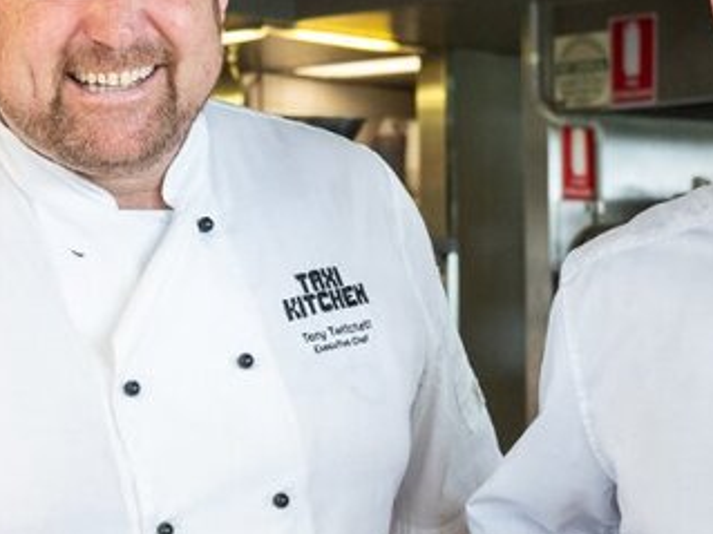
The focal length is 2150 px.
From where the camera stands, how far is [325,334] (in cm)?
215

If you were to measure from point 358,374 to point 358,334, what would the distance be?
0.15 ft

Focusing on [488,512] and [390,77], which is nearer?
[488,512]

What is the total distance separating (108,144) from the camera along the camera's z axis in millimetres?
1974

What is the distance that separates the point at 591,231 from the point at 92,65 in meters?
4.15

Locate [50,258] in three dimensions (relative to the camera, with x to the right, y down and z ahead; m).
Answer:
(-0.29, -0.01, 2.04)

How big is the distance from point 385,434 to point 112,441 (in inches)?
11.9

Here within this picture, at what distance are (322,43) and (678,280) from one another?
504cm

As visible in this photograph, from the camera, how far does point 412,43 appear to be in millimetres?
6949

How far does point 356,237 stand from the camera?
2.23 m

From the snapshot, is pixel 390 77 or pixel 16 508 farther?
pixel 390 77

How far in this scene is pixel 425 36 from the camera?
6765 millimetres

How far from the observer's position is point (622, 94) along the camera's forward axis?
5782 millimetres

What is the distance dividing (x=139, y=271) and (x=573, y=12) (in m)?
3.97

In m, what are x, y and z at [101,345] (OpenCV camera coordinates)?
(-0.24, 0.07, 2.04)

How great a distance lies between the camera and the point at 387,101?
8172 millimetres

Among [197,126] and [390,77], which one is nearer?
[197,126]

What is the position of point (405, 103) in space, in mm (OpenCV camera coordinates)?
(188, -624, 8274)

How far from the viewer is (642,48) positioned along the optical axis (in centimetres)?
577

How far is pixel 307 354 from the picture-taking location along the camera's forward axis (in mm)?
2123

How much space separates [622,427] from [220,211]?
1.49ft
